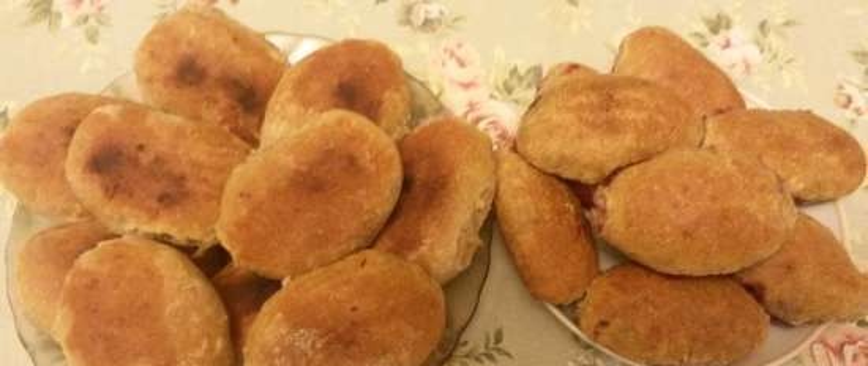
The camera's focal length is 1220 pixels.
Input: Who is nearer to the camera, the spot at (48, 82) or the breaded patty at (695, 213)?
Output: the breaded patty at (695, 213)
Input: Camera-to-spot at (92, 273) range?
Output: 59.5 centimeters
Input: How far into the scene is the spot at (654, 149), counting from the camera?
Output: 63.3 centimeters
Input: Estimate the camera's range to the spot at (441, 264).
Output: 61.2 centimeters
